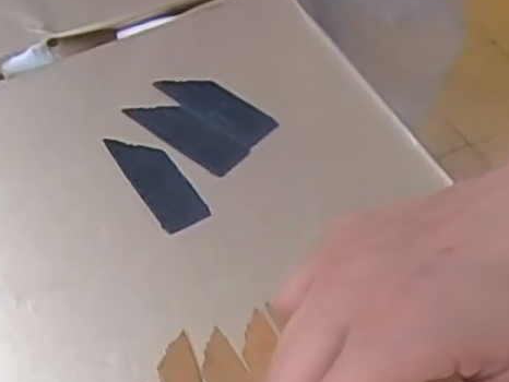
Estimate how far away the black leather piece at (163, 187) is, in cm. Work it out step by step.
Edge pixels: (108, 138), (177, 233)
Physical size ≈ 5.5 cm
Size in pixels = √((177 − 108)² + (233 − 138)²) = 117 px
Focal length ≈ 770 px
Distance = focal length × physical size / size in pixels = 770 × 5.5 / 117 = 36.2 cm
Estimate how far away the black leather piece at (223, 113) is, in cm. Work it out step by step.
Edge pixels: (165, 80), (263, 140)
Physical size ≈ 5.7 cm
Size in pixels = √((263 − 165)² + (140 − 80)²) = 115 px
Distance = focal length × physical size / size in pixels = 770 × 5.7 / 115 = 38.2 cm
